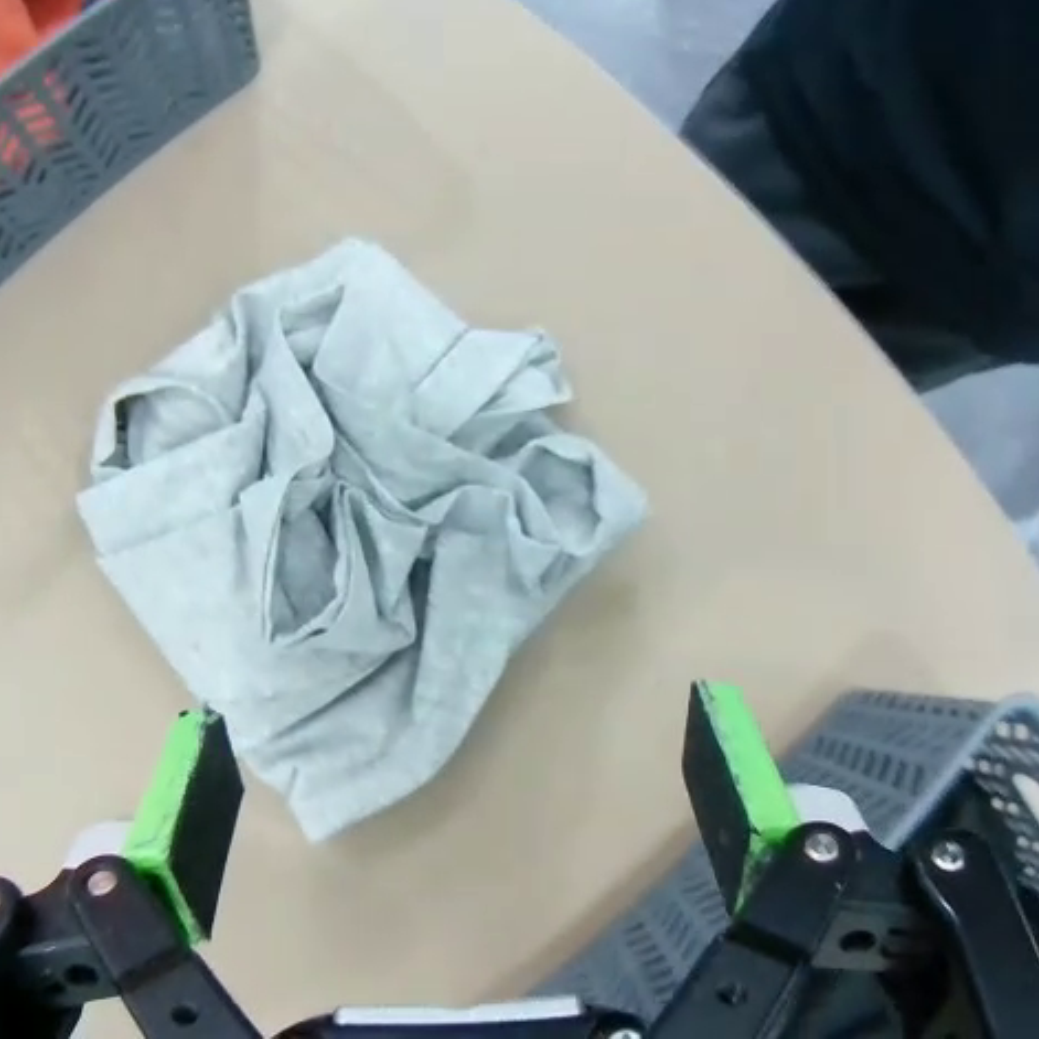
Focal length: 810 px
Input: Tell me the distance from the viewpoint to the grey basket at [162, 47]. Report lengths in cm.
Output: It's 29.2 cm away.
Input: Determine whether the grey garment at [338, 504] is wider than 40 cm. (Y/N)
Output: N
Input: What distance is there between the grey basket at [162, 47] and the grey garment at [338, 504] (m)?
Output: 0.223 m
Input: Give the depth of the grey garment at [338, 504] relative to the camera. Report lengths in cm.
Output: 30.6 cm or so.
